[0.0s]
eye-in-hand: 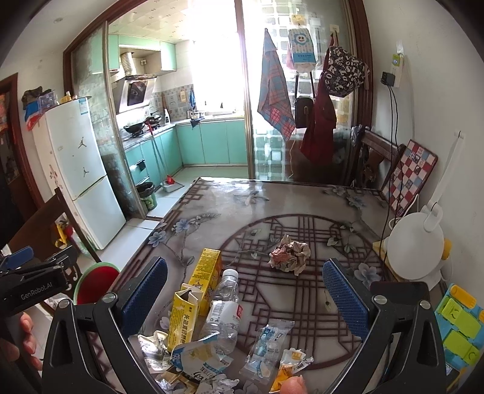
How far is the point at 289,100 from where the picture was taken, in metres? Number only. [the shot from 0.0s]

0.939

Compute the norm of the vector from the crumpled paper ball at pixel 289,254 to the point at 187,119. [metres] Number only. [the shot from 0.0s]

3.144

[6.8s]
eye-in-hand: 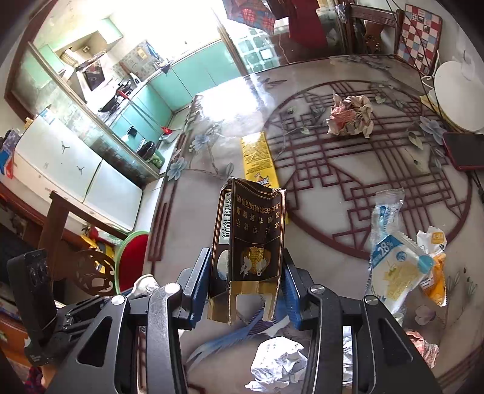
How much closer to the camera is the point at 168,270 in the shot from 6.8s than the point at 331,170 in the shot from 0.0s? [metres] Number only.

0.859

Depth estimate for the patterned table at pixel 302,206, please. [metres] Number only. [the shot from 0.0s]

0.593

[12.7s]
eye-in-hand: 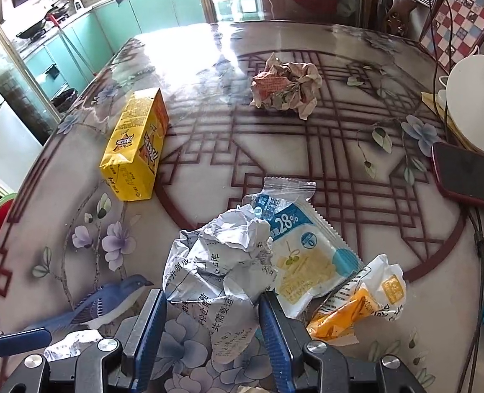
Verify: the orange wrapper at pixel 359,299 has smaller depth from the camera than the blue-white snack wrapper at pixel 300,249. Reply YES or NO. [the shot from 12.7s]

YES

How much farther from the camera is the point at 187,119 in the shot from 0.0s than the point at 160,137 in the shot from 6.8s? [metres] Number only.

0.776

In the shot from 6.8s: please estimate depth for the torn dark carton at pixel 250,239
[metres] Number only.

0.108

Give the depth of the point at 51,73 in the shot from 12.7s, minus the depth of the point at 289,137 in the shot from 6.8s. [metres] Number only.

1.201

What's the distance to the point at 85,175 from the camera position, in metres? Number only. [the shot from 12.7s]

0.298

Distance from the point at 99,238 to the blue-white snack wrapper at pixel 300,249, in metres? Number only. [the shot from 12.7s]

0.201

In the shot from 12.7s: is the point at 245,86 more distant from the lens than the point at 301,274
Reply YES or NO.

YES

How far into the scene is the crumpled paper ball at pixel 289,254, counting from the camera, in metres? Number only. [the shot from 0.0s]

0.373

